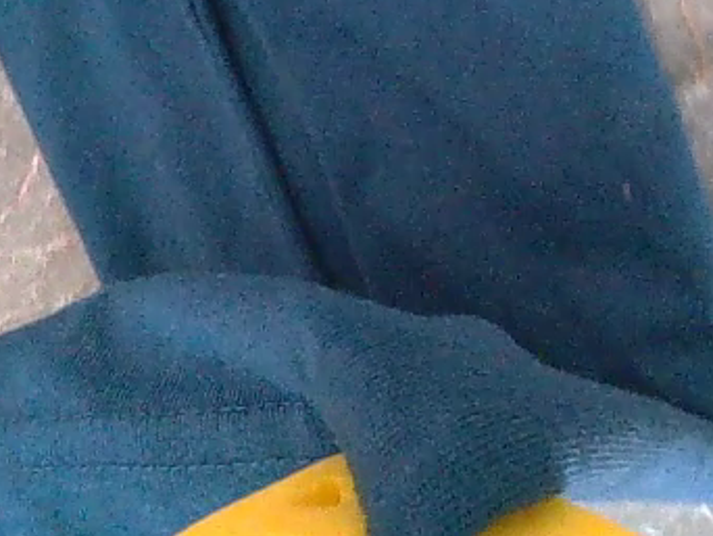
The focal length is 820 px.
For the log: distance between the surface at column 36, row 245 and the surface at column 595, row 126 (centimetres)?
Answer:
Somewhere around 23.5 cm.
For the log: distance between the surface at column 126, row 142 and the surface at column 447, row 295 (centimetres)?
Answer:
Somewhere around 11.8 cm.
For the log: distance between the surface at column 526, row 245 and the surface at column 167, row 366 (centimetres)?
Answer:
Somewhere around 10.6 cm.
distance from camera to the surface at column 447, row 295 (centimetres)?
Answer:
Roughly 22.7 cm from the viewpoint.
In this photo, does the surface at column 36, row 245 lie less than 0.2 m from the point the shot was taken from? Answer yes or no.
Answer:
no
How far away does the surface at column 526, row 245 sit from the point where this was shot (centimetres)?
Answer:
21.2 cm, roughly.
